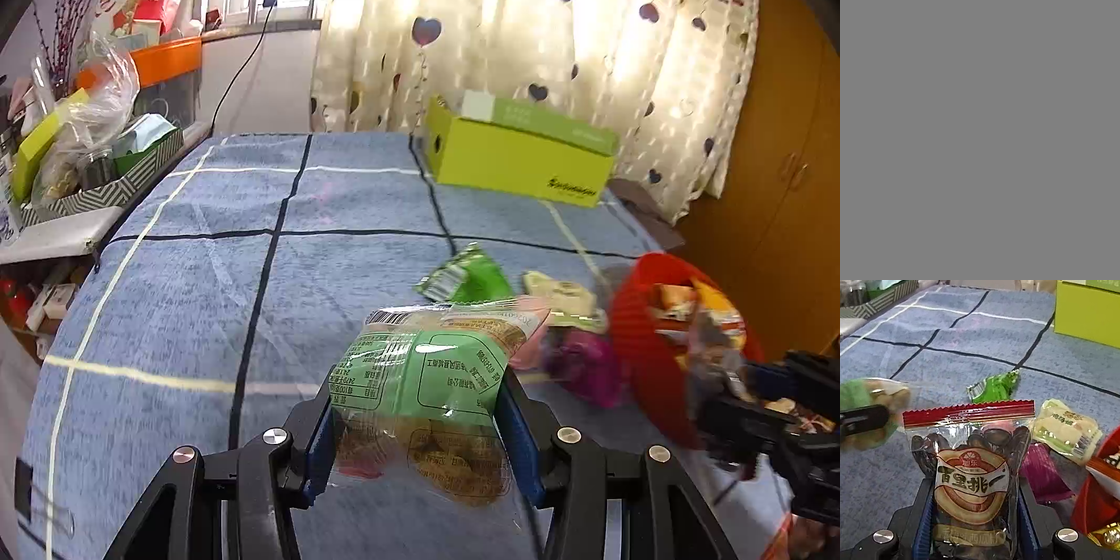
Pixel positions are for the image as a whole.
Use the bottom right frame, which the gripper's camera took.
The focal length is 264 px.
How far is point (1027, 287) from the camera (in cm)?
69.9
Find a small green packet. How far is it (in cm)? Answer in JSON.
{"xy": [994, 387], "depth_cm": 27.6}
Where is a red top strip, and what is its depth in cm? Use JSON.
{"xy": [970, 413], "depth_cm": 13.1}
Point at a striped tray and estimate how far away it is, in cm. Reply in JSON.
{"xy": [858, 297], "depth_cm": 61.3}
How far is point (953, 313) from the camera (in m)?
0.51
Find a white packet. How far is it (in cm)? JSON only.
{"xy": [1064, 432], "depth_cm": 24.5}
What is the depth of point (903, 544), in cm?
7.7
